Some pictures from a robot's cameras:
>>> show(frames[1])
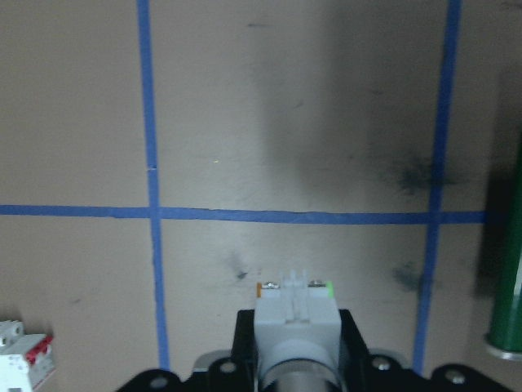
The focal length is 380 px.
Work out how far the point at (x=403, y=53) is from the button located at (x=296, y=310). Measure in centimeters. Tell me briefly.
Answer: Looks like 23.6 cm.
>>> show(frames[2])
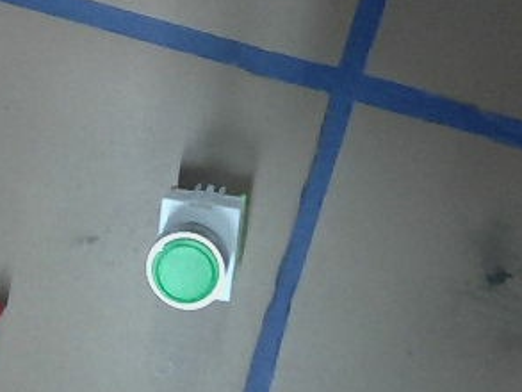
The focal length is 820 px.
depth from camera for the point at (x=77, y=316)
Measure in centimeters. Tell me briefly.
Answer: 35.1 cm, roughly.
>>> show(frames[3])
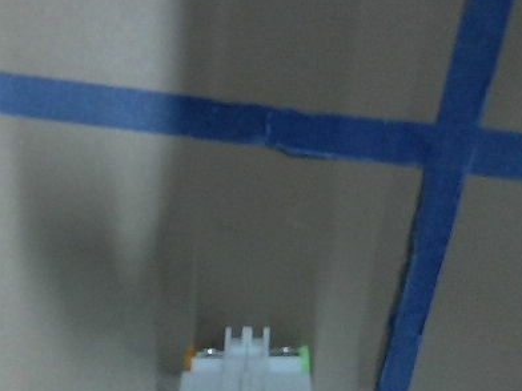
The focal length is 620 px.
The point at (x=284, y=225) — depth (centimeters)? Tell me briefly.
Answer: 15.1 cm from the camera.
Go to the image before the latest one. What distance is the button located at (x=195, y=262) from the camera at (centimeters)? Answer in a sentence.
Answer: It's 28.3 cm away.
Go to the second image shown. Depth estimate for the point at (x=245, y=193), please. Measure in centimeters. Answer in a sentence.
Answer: I'd estimate 33.5 cm.
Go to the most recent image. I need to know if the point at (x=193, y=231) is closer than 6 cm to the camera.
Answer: No
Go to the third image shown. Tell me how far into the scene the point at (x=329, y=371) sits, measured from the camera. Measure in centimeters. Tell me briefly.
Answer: About 16.5 cm.
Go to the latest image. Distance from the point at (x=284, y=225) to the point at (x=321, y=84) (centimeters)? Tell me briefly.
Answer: approx 3.5 cm
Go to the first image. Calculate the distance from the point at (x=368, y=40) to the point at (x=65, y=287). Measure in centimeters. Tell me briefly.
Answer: Around 35.6 cm.
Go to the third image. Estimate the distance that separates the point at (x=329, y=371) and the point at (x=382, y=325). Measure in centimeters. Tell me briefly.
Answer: approx 1.9 cm
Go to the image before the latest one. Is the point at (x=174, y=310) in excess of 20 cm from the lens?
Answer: Yes
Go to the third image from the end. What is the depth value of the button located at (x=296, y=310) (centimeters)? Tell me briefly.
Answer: Depth: 13.9 cm.
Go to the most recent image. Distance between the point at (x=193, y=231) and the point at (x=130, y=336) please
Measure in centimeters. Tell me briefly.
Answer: Roughly 3.5 cm in a straight line.
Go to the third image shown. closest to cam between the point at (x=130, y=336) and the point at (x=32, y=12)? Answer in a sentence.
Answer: The nearer one is the point at (x=32, y=12).
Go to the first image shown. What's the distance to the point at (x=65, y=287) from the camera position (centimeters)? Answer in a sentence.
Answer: It's roughly 36.9 cm from the lens.
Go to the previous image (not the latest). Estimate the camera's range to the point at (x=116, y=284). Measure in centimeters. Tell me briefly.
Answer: About 34.7 cm from the camera.
